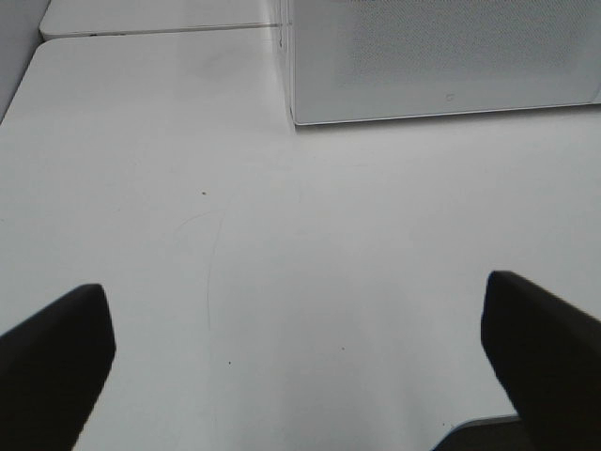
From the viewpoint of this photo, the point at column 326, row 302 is 402 millimetres away.
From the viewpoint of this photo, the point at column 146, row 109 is 576 millimetres away.
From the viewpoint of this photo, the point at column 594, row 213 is 460 millimetres away.
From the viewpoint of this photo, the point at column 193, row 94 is 595 millimetres away.
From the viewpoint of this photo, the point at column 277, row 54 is 650 millimetres away.
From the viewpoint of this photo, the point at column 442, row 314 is 394 millimetres away.
